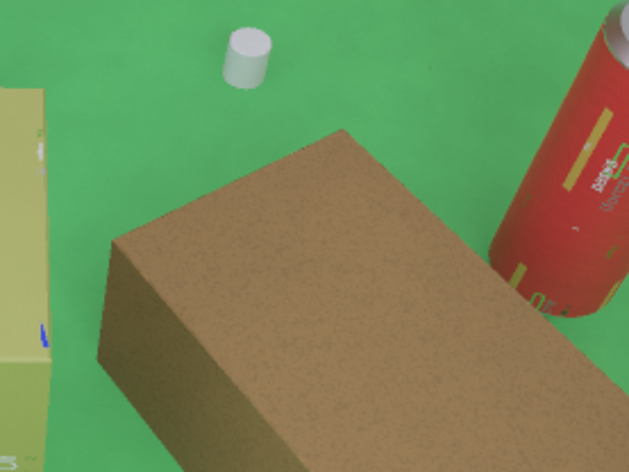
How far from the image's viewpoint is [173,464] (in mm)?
466

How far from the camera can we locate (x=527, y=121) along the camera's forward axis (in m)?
0.626

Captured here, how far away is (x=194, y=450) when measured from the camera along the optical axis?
449 millimetres

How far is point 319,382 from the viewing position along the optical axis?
0.409 metres

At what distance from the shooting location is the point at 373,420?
404 millimetres
